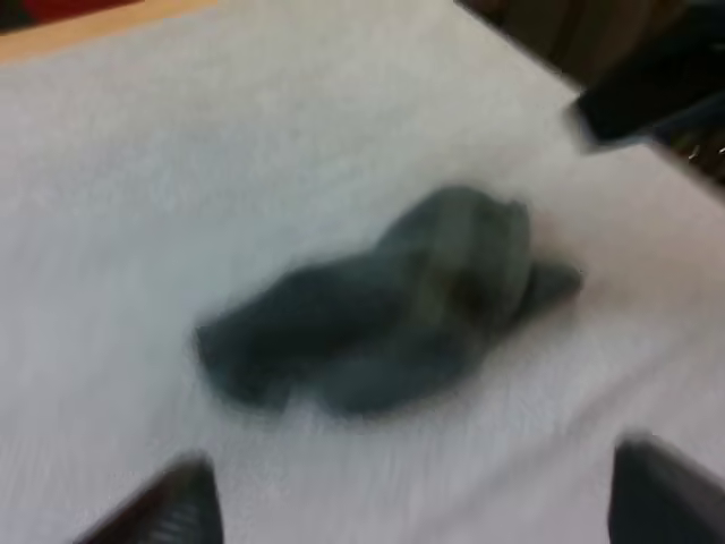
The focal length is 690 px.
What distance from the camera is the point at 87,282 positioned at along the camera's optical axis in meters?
0.440

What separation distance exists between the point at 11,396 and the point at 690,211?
1.731 ft

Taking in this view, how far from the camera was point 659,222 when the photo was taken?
577 mm

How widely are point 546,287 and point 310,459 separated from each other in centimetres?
21.8

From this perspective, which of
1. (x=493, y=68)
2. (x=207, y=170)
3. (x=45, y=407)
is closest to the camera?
(x=45, y=407)

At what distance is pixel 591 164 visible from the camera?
1.961ft

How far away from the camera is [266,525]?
385 mm

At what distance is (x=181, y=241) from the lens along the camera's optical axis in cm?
47.1

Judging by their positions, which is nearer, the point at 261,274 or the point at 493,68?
the point at 261,274

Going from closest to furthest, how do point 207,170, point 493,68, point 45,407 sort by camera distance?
point 45,407, point 207,170, point 493,68

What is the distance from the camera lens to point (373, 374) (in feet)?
1.373

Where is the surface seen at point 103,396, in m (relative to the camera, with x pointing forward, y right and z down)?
(0.404, -0.159, 0.065)

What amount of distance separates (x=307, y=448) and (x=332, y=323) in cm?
7.6

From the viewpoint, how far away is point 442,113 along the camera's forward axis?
593 mm

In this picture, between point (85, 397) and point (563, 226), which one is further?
point (563, 226)

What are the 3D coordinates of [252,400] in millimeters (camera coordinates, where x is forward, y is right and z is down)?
(420, -76, 71)

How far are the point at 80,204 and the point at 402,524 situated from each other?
29.6 cm

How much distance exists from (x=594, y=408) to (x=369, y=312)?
17.2 centimetres

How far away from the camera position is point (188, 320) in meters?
0.441

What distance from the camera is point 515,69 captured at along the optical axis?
645mm

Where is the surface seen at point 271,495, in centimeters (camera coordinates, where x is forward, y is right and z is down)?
(39.4, -6.0, 12.1)

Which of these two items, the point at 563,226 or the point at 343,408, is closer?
the point at 343,408
